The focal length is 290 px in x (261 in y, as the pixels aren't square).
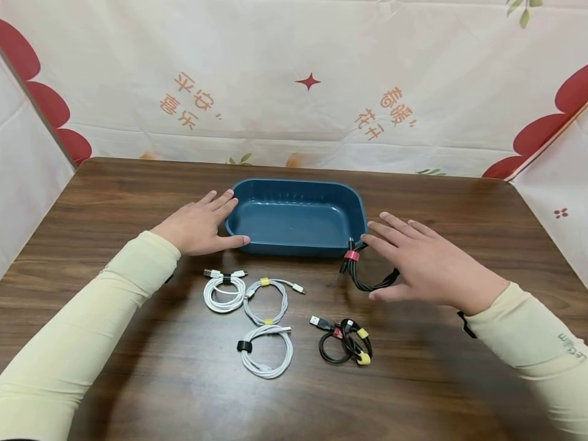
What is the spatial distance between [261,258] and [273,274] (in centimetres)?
4.2

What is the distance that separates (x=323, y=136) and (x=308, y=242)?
0.843ft

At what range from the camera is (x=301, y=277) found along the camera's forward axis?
503 mm

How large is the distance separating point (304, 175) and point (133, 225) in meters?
0.378

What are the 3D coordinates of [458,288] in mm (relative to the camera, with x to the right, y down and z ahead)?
(180, 83, 341)

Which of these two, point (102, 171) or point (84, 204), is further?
point (102, 171)

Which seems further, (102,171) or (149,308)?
(102,171)

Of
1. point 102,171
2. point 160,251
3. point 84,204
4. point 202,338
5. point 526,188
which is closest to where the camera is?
point 160,251

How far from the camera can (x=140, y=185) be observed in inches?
23.93

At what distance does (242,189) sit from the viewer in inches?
21.58

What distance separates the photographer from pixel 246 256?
0.520 m

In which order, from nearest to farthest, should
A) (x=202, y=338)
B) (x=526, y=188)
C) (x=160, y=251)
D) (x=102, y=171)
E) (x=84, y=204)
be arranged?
1. (x=160, y=251)
2. (x=202, y=338)
3. (x=84, y=204)
4. (x=102, y=171)
5. (x=526, y=188)

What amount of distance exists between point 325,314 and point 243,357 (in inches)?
5.70

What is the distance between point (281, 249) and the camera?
1.693 feet

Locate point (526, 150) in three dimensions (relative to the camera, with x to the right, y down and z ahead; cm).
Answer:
(49.1, -16.5, 67.5)

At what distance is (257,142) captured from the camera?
2.011 ft

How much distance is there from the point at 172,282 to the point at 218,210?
0.514 feet

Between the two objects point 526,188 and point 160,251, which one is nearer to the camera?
point 160,251

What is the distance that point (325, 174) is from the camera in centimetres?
68.7

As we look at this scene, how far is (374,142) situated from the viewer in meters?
0.646

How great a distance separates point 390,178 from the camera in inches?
27.48

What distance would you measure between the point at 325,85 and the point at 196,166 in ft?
1.121

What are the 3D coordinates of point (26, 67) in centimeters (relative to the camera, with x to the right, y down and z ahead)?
(-46.3, -29.5, 46.0)
